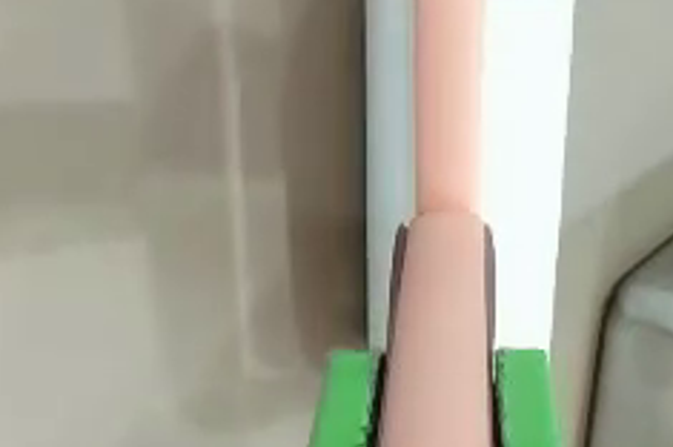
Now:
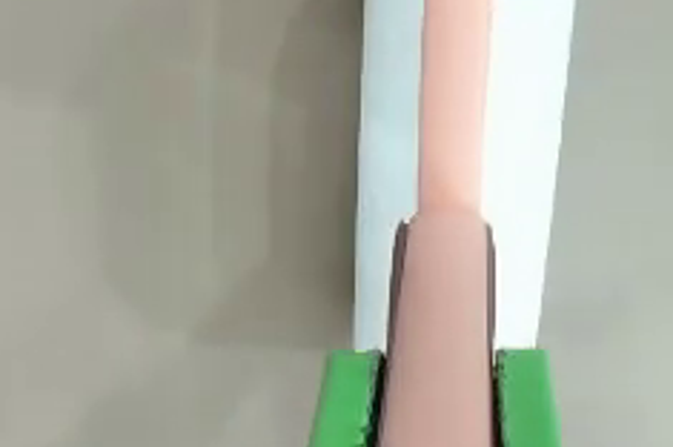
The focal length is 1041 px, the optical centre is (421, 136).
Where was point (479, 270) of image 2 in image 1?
moved
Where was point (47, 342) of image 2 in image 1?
out of view
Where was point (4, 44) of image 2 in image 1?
out of view
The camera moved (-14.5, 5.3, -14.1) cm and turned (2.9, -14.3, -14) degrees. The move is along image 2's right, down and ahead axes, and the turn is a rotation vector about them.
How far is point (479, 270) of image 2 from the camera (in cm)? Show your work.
Same point in image 1: it moved, so can't triangulate
Estimated depth ≈ 17.2 cm
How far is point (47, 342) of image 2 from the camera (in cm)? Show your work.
Same point in image 1: out of view, so can't triangulate
Estimated depth ≈ 22.2 cm
